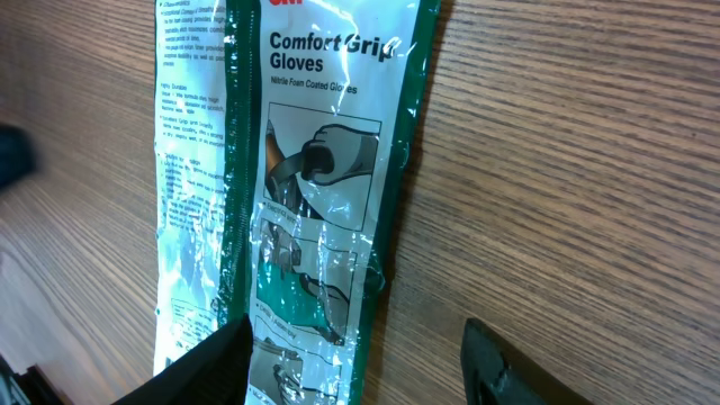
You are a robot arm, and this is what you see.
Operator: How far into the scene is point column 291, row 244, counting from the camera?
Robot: Approximately 143 millimeters.
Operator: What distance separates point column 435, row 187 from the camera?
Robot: Close to 125 millimeters.
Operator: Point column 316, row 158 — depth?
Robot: Maybe 131 millimeters.
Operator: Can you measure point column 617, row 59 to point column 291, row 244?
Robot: roughly 118 millimeters
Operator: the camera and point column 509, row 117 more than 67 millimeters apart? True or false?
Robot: true
